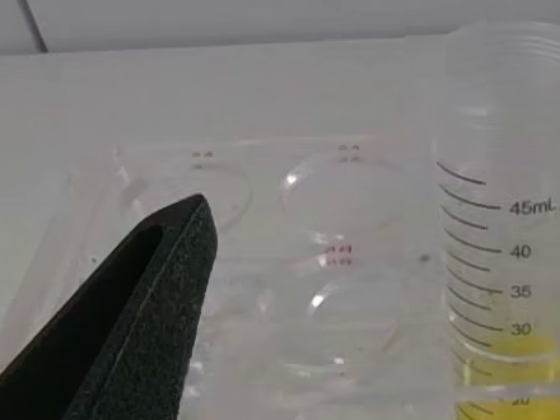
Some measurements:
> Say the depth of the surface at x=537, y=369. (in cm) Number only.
15.2
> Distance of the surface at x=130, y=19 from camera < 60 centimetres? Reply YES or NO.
YES
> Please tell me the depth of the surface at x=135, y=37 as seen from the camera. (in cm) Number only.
41.4
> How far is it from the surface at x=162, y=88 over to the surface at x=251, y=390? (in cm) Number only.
17.7
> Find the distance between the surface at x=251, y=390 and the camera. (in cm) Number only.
24.8
